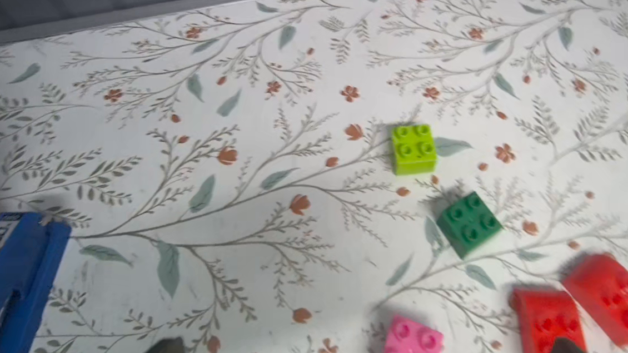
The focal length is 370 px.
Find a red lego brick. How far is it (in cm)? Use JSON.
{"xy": [604, 287], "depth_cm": 24.1}
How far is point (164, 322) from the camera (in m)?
0.243
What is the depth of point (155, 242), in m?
0.270
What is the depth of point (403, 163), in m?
0.285
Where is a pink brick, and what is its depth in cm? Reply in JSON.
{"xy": [412, 347], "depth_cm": 22.0}
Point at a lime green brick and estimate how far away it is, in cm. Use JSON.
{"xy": [412, 139], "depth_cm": 29.4}
